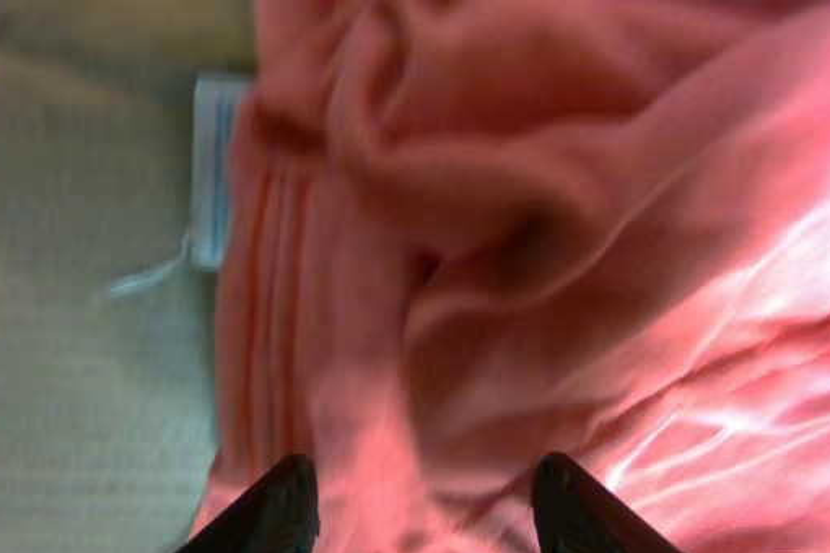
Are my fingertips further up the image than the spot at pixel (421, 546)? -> yes
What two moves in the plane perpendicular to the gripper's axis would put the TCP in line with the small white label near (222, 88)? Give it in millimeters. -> left 34 mm and up 64 mm
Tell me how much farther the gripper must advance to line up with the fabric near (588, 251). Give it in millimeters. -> 22 mm
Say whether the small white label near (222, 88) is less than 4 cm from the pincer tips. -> no
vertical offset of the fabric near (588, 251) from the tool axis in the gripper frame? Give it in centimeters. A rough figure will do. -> up 4 cm
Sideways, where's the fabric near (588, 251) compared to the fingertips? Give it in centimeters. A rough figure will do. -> right 3 cm
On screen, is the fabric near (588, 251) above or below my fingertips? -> above
